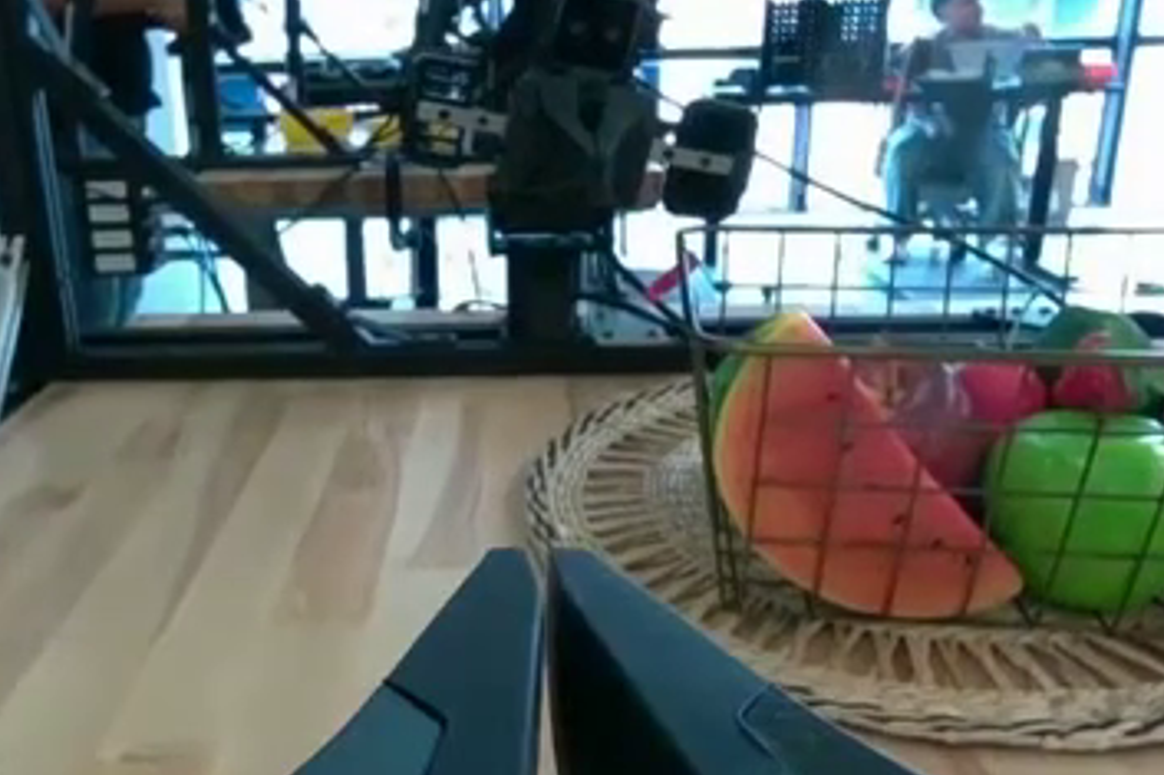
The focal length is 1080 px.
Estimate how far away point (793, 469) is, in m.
0.399
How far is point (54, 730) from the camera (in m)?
0.391
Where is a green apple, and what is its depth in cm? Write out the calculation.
Pixel: (1099, 499)
Edge pixels: (1099, 417), (1099, 611)
Size in pixels = 611 − 417 = 194 px
Physical size ≈ 7.3 cm
Depth = focal length × physical size ÷ size in pixels = 1080 × 7.3 ÷ 194 = 40.6 cm
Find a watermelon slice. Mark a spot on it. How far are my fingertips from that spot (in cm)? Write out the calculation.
Where the fingertips would meet: pixel (551, 623), depth ≈ 10.9 cm
Watermelon slice: pixel (842, 512), depth ≈ 40.4 cm
Forward = object depth − fingertip depth = 40.4 − 10.9 = 29.5 cm
Right of the fingertips ≈ 13.8 cm
Down from the fingertips ≈ 0.9 cm
Straight-line distance = √(forward² + right² + down²) = √(29.5² + 13.8² + 0.9²) = 32.6 cm
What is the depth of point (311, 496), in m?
0.574
